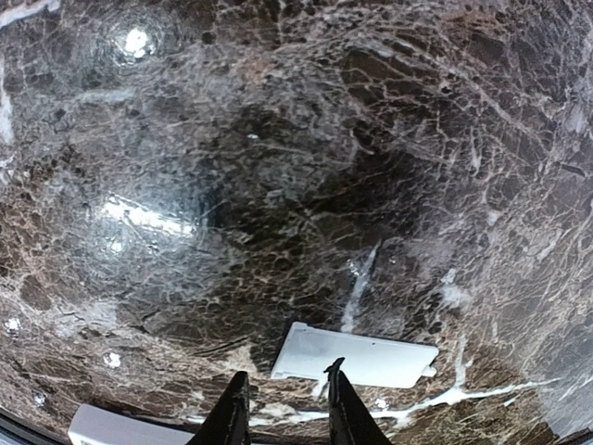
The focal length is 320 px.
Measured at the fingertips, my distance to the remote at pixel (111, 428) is 9.3 centimetres.
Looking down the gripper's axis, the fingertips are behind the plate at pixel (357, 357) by 1.4 centimetres.
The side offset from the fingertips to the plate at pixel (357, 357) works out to 2.5 centimetres to the right.
